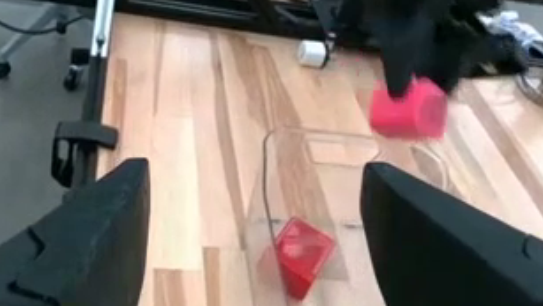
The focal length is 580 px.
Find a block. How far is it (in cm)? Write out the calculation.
Pixel: (409, 117)
Endpoints: (370, 108), (446, 108)
Apparent size = 446 - 370 = 76 px
True size ≈ 5.2 cm
Distance from the camera = focal length * true size / apparent size = 580 * 5.2 / 76 = 39.7 cm
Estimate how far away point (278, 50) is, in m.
0.809
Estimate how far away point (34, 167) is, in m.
1.720
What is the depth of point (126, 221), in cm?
8.4
